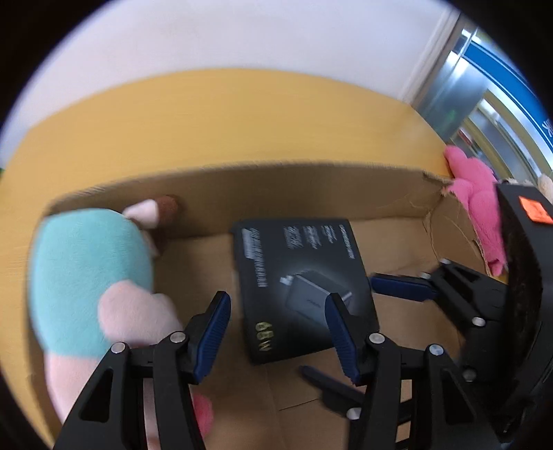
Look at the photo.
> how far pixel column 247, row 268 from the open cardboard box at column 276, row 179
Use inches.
2.8
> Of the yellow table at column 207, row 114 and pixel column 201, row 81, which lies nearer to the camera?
yellow table at column 207, row 114
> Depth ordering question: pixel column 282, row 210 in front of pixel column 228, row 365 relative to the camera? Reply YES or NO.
NO
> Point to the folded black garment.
not in this picture
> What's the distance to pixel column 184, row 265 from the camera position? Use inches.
6.8
